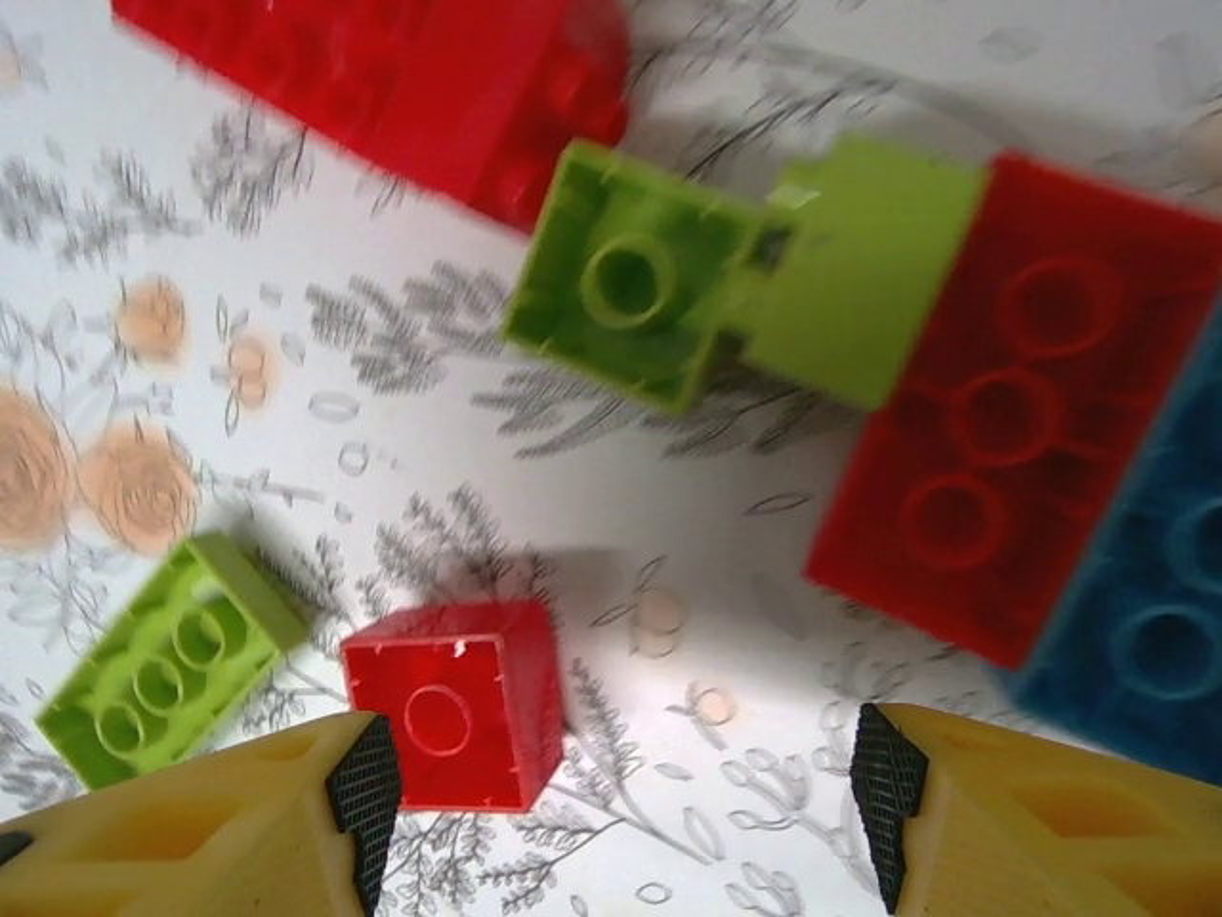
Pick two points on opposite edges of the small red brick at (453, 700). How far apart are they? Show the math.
Real size ≈ 3.7 cm
Opposite edges: (447, 602), (460, 810)
Apparent size = √((460 - 447)² + (810 - 602)²) = 208 px
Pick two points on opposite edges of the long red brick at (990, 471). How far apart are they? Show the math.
Real size ≈ 6.3 cm
Opposite edges: (918, 627), (1121, 193)
Apparent size = √((1121 - 918)² + (627 - 193)²) = 479 px
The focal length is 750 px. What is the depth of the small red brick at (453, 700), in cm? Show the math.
Depth = focal length × real size / apparent size = 750 × 3.7 / 208 = 13.3 cm
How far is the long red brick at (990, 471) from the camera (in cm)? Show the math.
Depth = focal length × real size / apparent size = 750 × 6.3 / 479 = 9.9 cm
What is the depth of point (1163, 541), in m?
0.097
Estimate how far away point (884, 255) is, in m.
0.093
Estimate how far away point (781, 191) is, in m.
0.102
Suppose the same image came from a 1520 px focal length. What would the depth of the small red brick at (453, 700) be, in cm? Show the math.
Depth = focal length × real size / apparent size = 1520 × 3.7 / 208 = 27.0 cm
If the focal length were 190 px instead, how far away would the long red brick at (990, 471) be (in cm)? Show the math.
Depth = focal length × real size / apparent size = 190 × 6.3 / 479 = 2.5 cm
